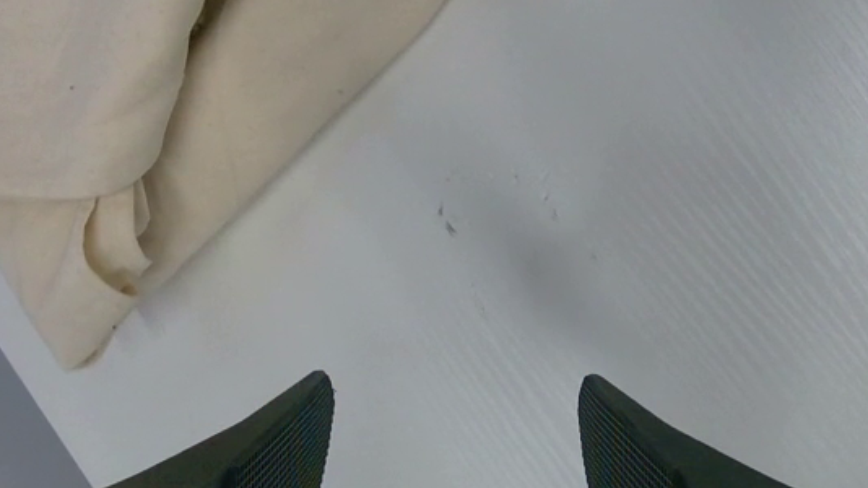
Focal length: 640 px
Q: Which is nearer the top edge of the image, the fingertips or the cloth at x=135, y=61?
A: The cloth at x=135, y=61 is nearer the top of the image than the fingertips.
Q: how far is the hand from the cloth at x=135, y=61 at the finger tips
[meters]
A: From the fingertips, the distance to the cloth comes to 0.159 metres.
